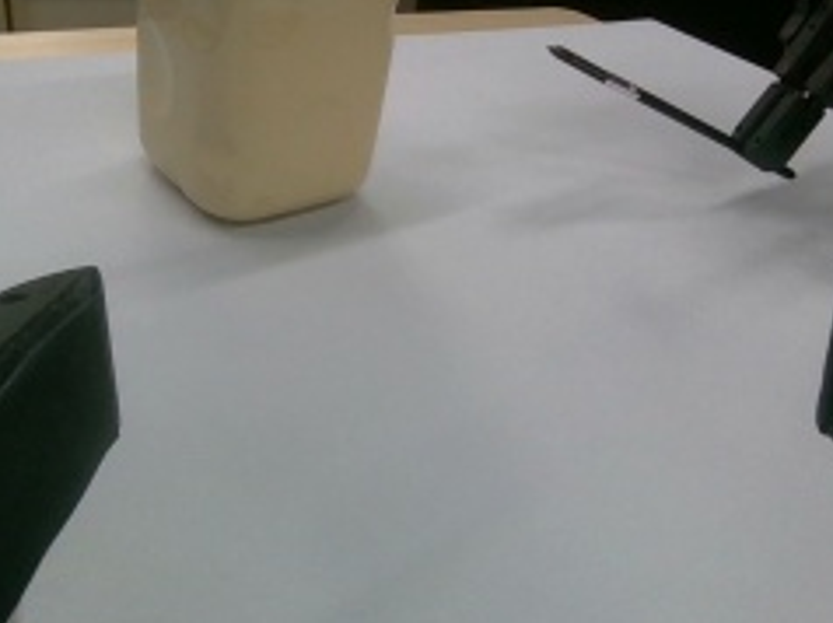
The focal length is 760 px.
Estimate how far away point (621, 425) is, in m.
0.25
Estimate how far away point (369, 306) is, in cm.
27.9
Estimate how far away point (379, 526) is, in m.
0.20
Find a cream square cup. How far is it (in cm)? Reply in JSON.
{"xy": [264, 8], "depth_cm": 25.4}
